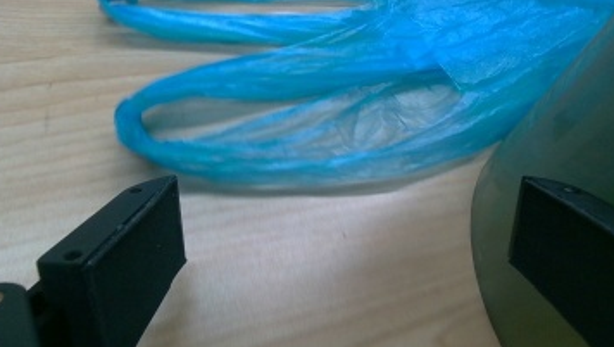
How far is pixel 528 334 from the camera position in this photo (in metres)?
0.101

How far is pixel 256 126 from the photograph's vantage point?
5.86 inches

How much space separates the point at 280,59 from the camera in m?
0.165

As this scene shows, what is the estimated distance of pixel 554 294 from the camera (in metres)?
0.077

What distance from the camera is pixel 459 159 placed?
0.535 feet

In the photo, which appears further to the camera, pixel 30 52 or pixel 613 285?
pixel 30 52

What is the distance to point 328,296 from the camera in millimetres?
120

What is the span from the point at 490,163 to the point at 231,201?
0.341 feet

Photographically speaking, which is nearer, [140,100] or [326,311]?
[326,311]

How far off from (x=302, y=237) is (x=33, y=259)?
0.262 feet

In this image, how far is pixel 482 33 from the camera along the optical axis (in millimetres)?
202

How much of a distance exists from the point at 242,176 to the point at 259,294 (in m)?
0.042

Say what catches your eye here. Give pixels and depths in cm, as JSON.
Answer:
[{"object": "bucket wall", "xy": [604, 138], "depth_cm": 8.3}]

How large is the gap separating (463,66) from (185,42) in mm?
134

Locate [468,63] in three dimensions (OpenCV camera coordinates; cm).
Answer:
(8.2, -5.6, 18.7)

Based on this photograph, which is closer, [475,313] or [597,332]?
[597,332]

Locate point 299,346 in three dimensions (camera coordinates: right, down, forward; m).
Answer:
(-0.002, 0.051, 0.111)

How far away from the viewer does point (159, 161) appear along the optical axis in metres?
0.130
